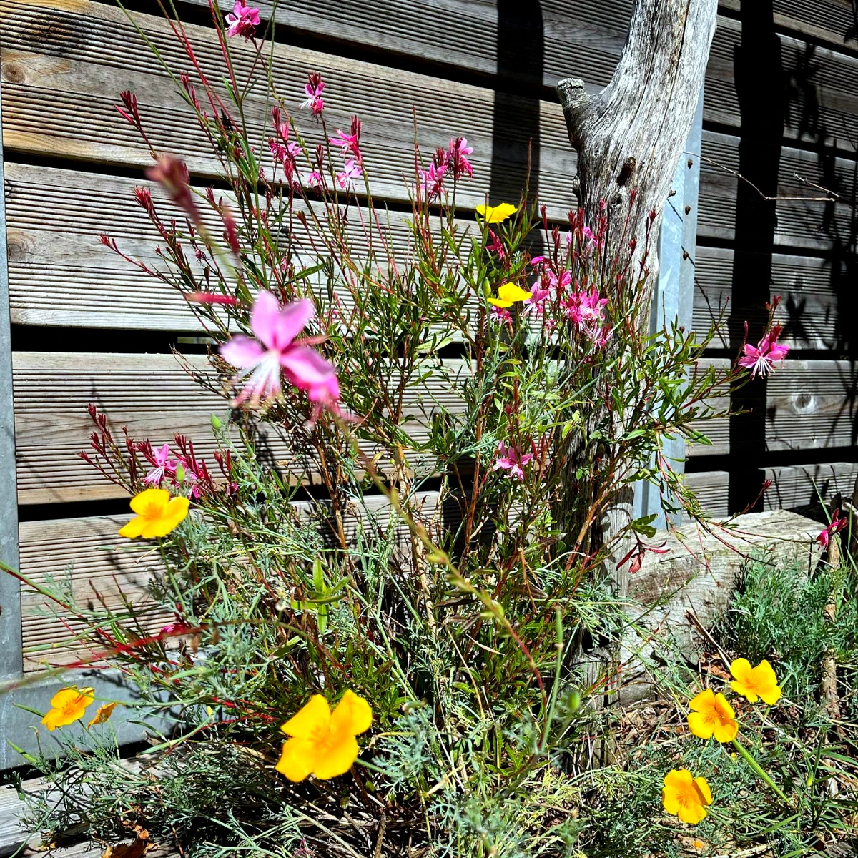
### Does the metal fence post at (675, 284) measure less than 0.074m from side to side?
Yes.

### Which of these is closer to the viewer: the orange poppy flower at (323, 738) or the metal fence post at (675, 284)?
The orange poppy flower.

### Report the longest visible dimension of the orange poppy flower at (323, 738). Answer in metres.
About 0.064m.

